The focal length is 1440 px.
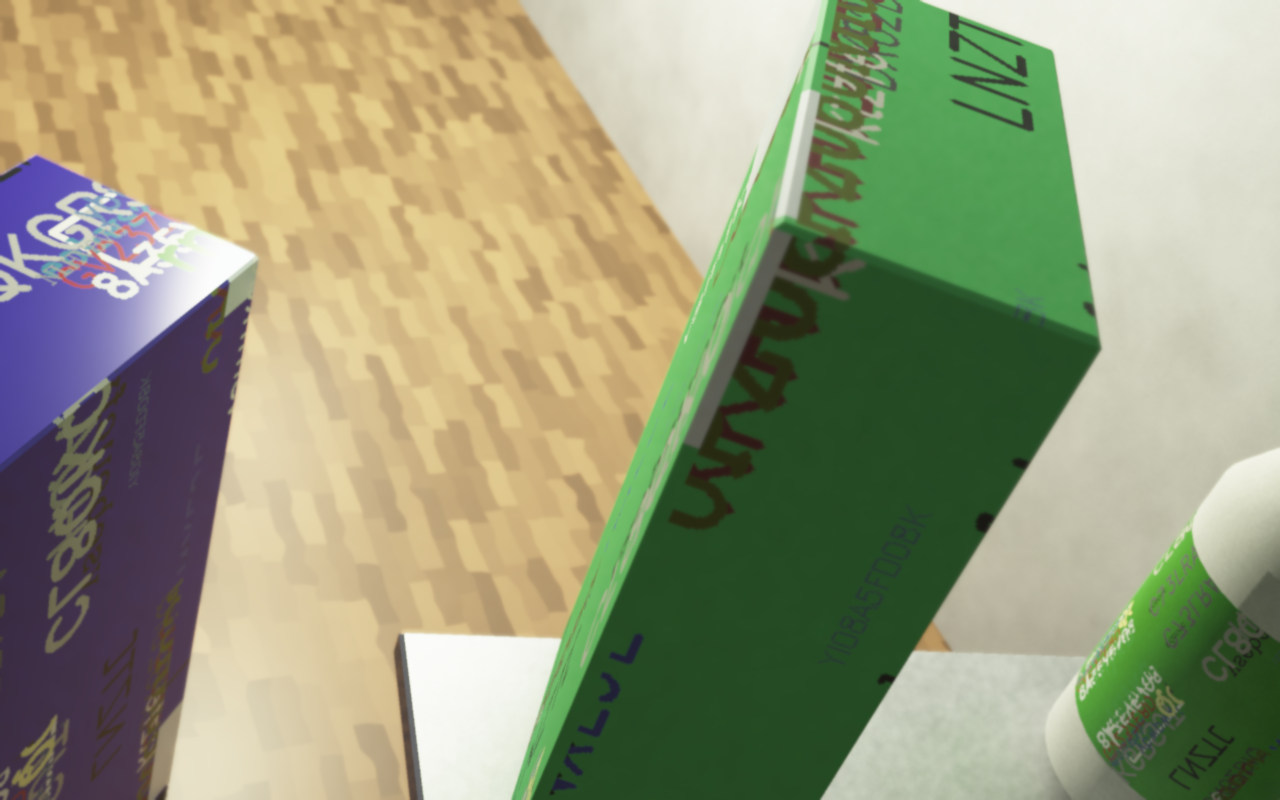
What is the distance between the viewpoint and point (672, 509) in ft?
0.587

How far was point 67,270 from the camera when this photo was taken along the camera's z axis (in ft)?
0.997

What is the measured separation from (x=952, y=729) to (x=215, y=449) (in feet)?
0.624

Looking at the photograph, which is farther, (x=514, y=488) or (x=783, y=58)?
(x=783, y=58)

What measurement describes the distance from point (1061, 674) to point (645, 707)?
191mm

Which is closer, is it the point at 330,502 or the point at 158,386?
the point at 158,386

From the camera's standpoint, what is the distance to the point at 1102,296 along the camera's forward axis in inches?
20.76

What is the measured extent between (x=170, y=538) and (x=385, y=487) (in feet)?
0.739

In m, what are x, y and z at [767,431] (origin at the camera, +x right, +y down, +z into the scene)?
(0.015, 0.004, 0.170)

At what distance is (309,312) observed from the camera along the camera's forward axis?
2.136 feet

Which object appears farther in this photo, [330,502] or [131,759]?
[330,502]

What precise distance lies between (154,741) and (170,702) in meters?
0.013

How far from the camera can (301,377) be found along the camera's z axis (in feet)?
2.018

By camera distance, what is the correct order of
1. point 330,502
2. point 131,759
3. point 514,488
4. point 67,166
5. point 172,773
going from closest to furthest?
point 131,759 → point 172,773 → point 330,502 → point 514,488 → point 67,166

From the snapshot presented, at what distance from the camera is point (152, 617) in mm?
366

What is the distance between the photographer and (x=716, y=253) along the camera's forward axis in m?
0.251

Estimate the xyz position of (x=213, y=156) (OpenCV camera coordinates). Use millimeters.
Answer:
(-215, -123, 725)

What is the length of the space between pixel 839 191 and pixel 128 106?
652 mm

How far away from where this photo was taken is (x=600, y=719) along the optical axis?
0.666 feet

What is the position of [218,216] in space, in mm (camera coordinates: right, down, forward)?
(-202, -88, 687)

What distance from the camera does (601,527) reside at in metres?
0.599

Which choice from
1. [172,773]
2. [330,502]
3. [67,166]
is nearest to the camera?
[172,773]

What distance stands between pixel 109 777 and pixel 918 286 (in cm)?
31.3
